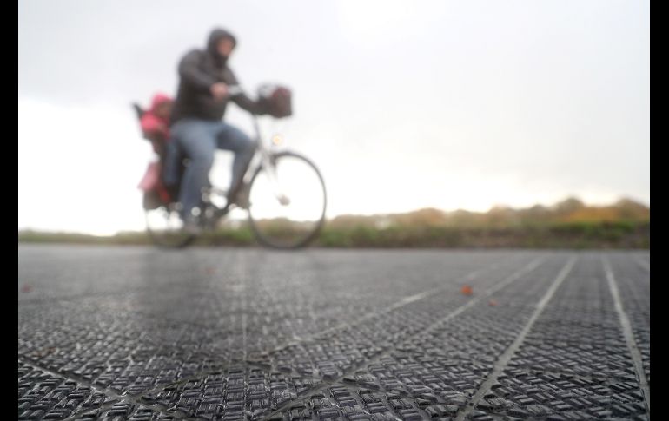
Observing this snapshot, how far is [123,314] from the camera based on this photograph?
182cm

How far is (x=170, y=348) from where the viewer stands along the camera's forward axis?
1.29m

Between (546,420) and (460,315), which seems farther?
(460,315)

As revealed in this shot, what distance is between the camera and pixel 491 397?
2.94ft

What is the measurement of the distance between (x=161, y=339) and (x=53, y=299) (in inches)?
47.7

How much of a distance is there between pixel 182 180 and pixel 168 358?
4.40 meters

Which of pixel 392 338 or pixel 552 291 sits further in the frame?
pixel 552 291

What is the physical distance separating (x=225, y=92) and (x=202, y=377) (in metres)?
3.54

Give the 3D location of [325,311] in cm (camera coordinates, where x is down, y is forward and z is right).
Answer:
(42, 187, -4)

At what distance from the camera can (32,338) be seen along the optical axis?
1417 millimetres

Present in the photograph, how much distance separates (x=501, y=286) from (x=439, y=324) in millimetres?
1199

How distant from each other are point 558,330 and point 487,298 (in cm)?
70

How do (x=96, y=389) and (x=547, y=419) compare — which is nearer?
(x=547, y=419)

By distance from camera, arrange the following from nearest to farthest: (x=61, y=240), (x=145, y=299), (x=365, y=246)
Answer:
(x=145, y=299), (x=365, y=246), (x=61, y=240)

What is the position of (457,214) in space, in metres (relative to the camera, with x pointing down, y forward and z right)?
(0.10, 10.41, 2.87)

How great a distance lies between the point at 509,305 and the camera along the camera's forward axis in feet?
6.49

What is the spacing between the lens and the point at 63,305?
2.04m

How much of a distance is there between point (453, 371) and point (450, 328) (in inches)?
19.0

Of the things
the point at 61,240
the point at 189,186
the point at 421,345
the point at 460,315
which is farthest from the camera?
the point at 61,240

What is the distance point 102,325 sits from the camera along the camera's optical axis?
1624 millimetres

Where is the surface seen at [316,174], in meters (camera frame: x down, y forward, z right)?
(-0.40, 4.87, -0.19)

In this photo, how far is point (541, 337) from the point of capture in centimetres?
140

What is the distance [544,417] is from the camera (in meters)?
0.80
